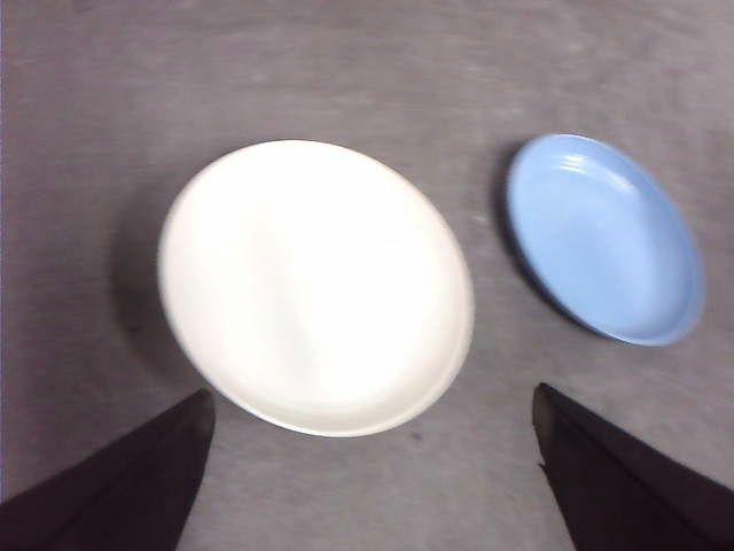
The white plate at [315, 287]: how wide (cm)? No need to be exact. 21 centimeters
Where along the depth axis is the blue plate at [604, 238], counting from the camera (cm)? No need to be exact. 48 centimeters
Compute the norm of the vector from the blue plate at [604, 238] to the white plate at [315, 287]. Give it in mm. 284 millimeters
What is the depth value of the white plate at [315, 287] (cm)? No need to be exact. 36 centimeters
